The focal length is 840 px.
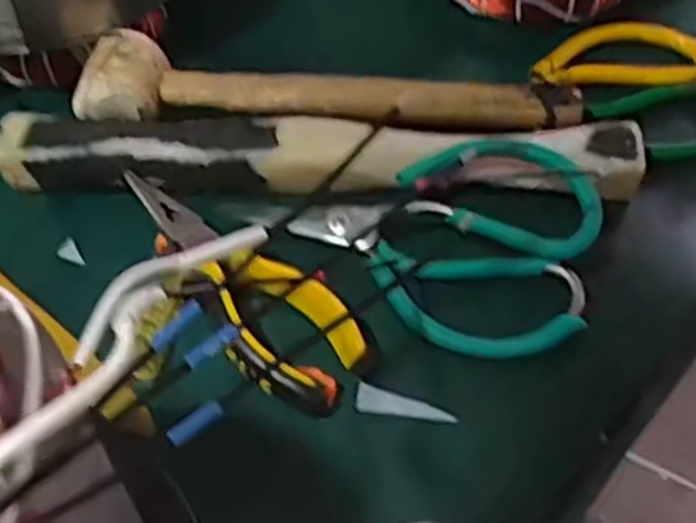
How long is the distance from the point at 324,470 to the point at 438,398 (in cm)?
5.8

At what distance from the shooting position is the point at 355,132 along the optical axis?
16.50 inches

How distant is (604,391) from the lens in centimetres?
36.2

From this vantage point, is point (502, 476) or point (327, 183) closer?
point (502, 476)

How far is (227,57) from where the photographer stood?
0.553m

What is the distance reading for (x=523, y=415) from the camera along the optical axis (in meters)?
0.354

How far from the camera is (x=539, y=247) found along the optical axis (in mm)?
389

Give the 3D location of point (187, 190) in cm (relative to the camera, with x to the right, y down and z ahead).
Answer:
(-8.3, -3.6, 43.3)

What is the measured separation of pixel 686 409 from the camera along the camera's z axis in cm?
129.3

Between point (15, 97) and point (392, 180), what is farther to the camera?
point (15, 97)

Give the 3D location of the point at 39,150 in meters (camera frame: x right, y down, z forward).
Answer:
(-0.157, -0.056, 0.424)

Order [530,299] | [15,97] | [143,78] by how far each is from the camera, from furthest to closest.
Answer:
[15,97]
[143,78]
[530,299]

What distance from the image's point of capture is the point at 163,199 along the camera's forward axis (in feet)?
1.352

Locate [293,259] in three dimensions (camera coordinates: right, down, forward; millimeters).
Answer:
(-27, -1, 411)

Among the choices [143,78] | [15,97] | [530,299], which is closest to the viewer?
[530,299]

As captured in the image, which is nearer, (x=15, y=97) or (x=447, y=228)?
(x=447, y=228)

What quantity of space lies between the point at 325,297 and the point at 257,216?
0.069m

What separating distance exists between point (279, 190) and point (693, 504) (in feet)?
3.284

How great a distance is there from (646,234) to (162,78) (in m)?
0.269

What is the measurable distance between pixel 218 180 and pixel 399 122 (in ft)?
0.327

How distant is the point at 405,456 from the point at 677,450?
3.292 ft

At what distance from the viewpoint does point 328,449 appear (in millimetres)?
351

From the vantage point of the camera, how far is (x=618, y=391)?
1.192 feet
